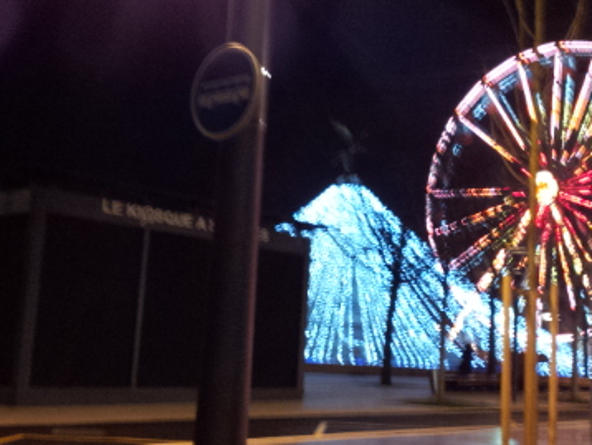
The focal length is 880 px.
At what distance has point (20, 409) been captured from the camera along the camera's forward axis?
18.1m

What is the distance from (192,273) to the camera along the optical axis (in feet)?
73.0

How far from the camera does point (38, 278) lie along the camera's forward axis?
19.0 metres

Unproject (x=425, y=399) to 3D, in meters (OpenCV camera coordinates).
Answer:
(4.38, 5.97, 29.51)

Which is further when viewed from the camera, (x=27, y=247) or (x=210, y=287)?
(x=27, y=247)

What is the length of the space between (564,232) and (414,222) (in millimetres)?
12101

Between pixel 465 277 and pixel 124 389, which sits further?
pixel 465 277

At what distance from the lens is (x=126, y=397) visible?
67.6ft

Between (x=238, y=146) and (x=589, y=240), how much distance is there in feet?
63.9

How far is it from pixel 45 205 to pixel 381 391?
1955 cm

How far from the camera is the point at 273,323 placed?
80.2 feet

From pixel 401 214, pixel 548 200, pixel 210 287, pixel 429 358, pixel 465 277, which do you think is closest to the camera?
pixel 210 287

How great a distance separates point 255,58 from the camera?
7.91 m

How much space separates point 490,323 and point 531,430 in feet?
88.9

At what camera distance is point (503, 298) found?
36.5 ft

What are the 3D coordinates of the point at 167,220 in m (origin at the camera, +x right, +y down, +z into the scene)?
(-3.09, -0.04, 21.70)

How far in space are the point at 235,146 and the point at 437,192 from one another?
2045cm

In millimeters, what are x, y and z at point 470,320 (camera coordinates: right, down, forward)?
(8989, 5035, 44870)

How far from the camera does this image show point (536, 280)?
38.0 ft

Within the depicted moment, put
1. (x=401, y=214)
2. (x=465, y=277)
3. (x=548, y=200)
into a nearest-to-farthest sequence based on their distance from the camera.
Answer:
(x=548, y=200)
(x=465, y=277)
(x=401, y=214)

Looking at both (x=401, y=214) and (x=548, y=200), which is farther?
(x=401, y=214)

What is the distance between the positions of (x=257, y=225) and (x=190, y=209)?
14.4m

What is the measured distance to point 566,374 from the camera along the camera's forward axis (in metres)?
50.4
